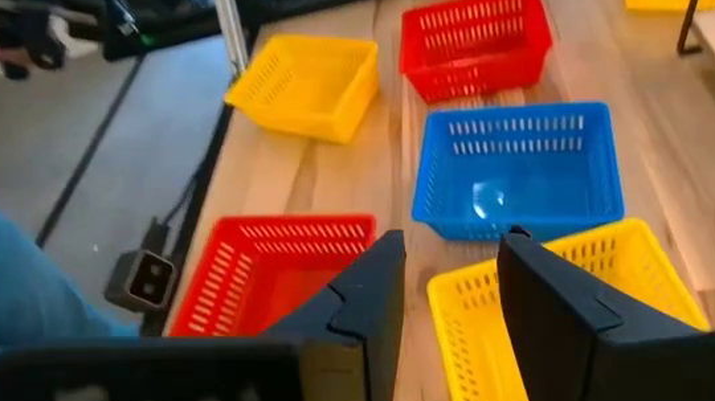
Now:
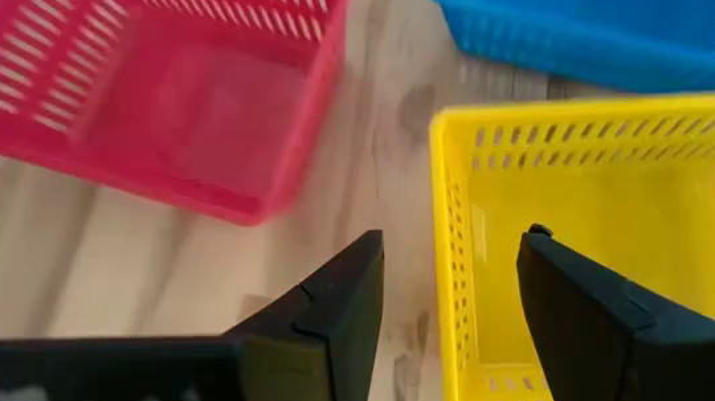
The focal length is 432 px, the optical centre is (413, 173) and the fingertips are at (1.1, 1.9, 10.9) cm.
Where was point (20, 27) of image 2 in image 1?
[207, 283]
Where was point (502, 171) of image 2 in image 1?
[483, 307]
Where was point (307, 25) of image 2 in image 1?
[355, 246]
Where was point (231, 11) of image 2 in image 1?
[311, 247]
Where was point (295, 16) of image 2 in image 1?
[348, 243]
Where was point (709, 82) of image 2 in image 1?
[578, 228]
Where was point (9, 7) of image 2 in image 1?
[204, 273]
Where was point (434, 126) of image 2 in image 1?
[429, 285]
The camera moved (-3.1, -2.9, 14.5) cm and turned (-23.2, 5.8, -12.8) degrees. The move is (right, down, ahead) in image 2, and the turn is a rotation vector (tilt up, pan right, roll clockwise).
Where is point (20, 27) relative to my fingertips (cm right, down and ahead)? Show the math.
In image 1: (207, 283)
Lens distortion: small
Corrected for the turn = (207, 283) rotated by (23.2, -5.8, 12.8) degrees = (149, 51)
Shift in x = 149 - 20 = 129 px
Pixels from centre = 149 - 413 = -264 px
Depth = (focal length · move right - pixels from centre · move ahead) / shift = (432 · (-3.1) - (-264) · 14.5) / 129 = (-1339.2 - (-3828)) / 129 = 2488.8 / 129 = 19.3 cm
Right of the camera ≈ -17.8 cm
Down from the camera ≈ -6.6 cm
From the fingertips = (right, down, depth) - fingertips = (-17.8, -6.6, 19.3) - (1.1, 1.9, 10.9) = (-18.9, -8.5, 8.4) cm
Would closing now pinch that exact spot? no
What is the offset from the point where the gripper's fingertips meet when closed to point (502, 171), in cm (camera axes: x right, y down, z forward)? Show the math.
In image 1: (483, 307)
Lens distortion: small
Corrected for the turn = (483, 307) rotated by (23.2, -5.8, 12.8) degrees = (426, 135)
Shift in x = 426 - 502 = -76 px
Pixels from centre = 426 - 413 = 13 px
Depth = (focal length · move right - pixels from centre · move ahead) / shift = (432 · (-3.1) - 13 · 14.5) / (-76) = (-1339.2 - 188.5) / (-76) = -1527.7 / (-76) = 20.1 cm
Right of the camera = (x - centre x) · depth / focal length = (502 - 413) · 20.1 / 432 = 4.1 cm
Down from the camera = (y - centre y) · depth / focal length = (171 - 173) · 20.1 / 432 = -0.1 cm
From the fingertips = (right, down, depth) - fingertips = (4.1, -0.1, 20.1) - (1.1, 1.9, 10.9) = (3.0, -2.0, 9.2) cm
Would closing now pinch that exact spot? no
